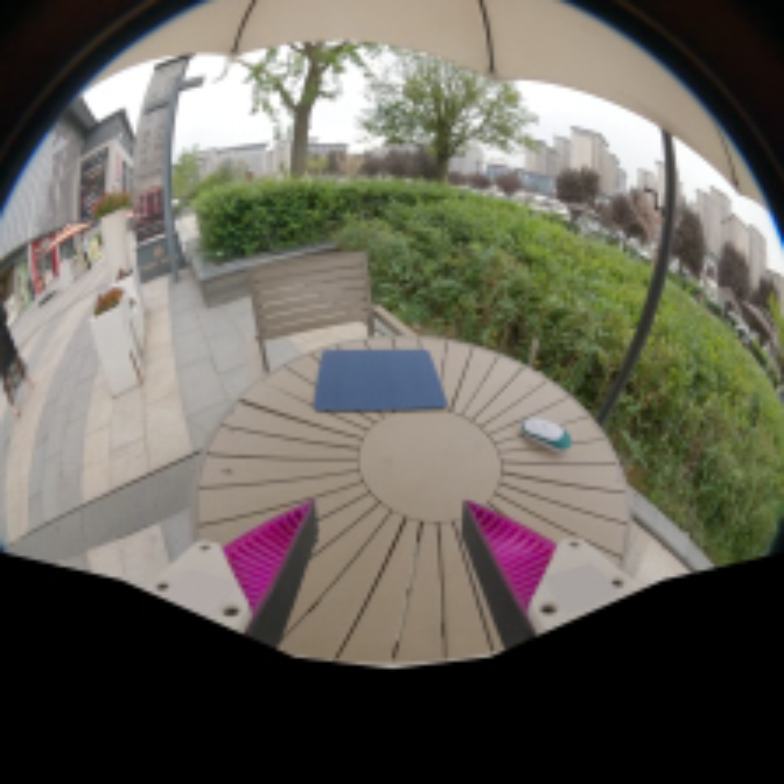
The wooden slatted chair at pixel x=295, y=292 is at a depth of 106.0 cm.
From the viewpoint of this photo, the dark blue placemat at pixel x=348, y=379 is 63.7 cm away.
